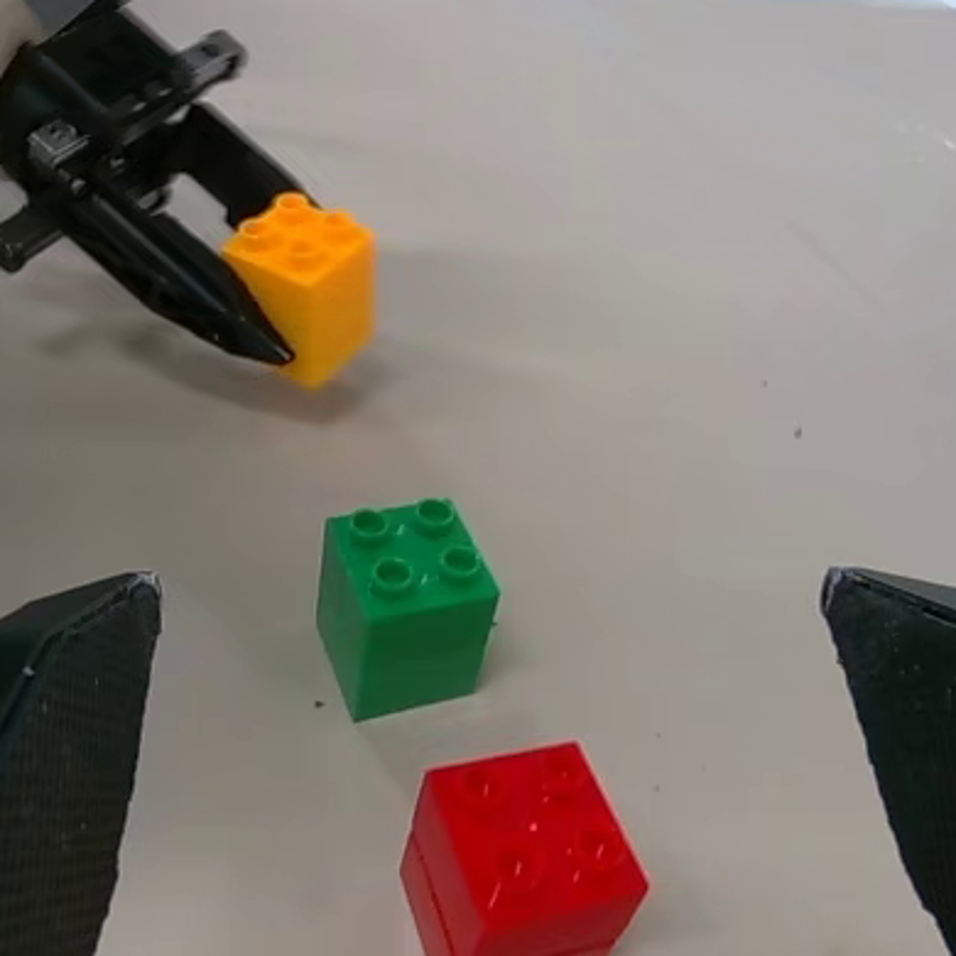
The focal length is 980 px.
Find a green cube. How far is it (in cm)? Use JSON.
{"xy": [405, 596], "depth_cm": 19.6}
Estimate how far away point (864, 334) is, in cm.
36.5
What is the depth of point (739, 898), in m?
0.189
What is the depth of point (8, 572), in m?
0.230
